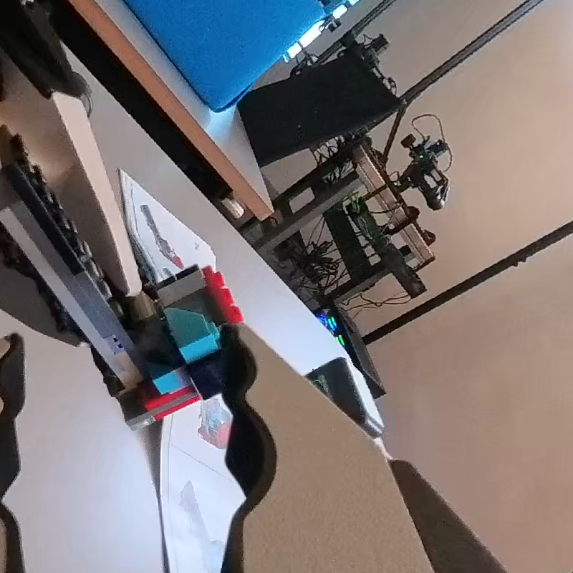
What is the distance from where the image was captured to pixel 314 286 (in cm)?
331.0

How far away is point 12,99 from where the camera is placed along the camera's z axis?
0.17 m

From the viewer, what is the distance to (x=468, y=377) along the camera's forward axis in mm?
3196

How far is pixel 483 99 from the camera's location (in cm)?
433.8

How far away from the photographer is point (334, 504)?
8.8 centimetres

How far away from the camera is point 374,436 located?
21.21 inches

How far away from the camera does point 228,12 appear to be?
1206mm
